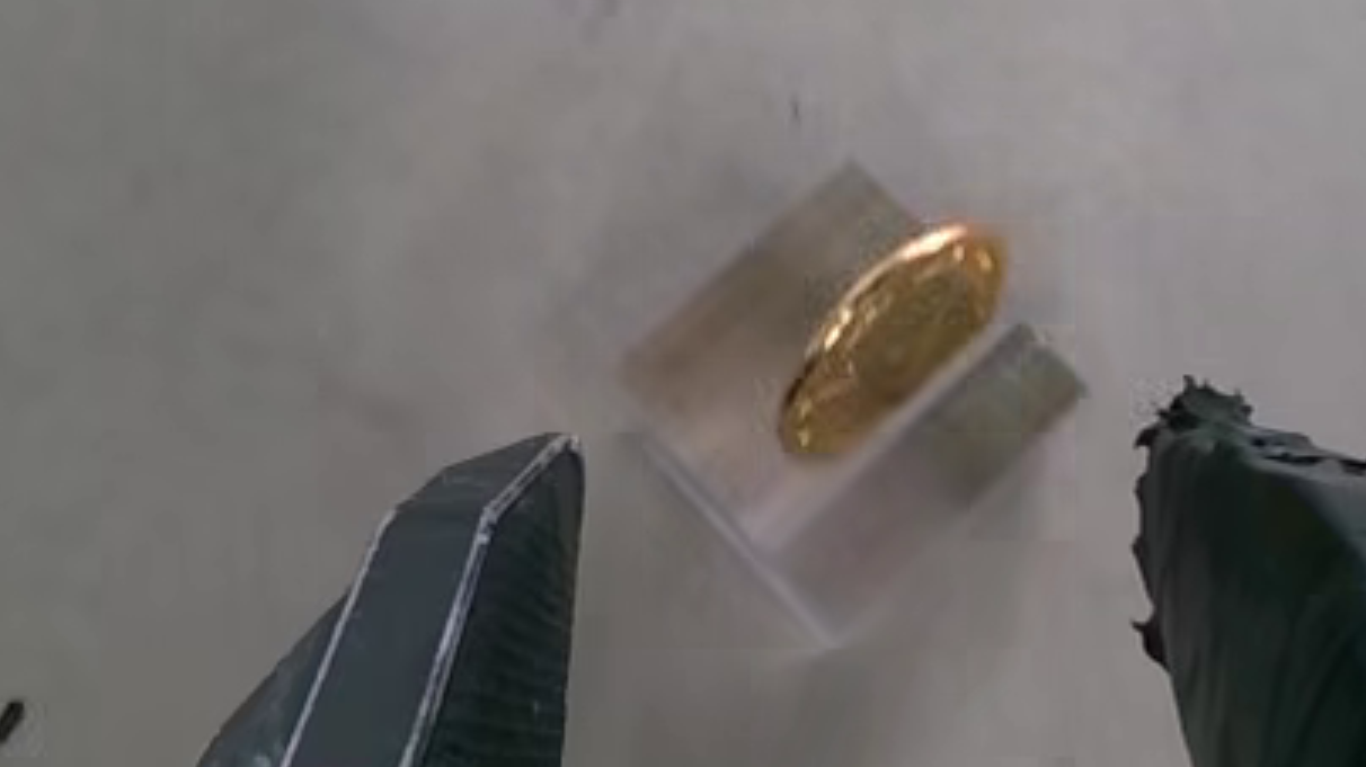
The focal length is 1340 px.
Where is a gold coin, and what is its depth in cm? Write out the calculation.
Pixel: (904, 319)
Edge pixels: (782, 433), (994, 234)
Size in the image = √((994 − 782)² + (433 − 234)²) = 291 px
Actual size ≈ 2.7 cm
Distance from the camera = focal length × actual size / size in the image = 1340 × 2.7 / 291 = 12.4 cm
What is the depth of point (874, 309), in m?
0.12
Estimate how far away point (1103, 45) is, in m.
0.14
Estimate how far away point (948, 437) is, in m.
0.12
